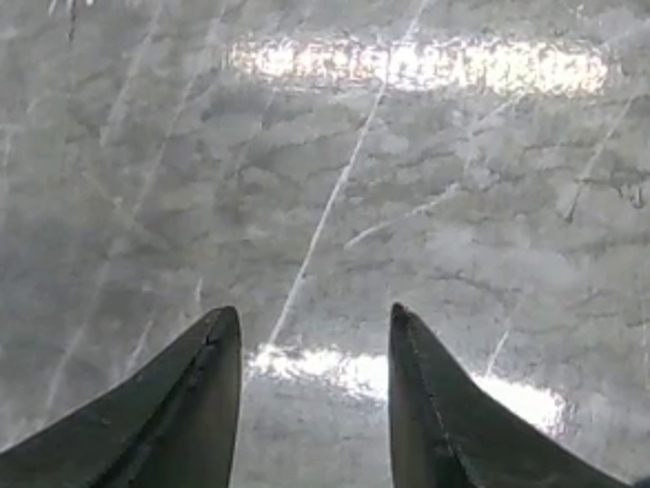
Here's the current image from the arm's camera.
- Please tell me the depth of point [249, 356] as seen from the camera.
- roughly 0.326 m
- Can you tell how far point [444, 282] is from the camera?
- roughly 0.288 m
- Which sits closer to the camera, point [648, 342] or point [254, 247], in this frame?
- point [648, 342]
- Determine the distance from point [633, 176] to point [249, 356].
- roughly 0.151 m
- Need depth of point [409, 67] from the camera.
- roughly 0.291 m
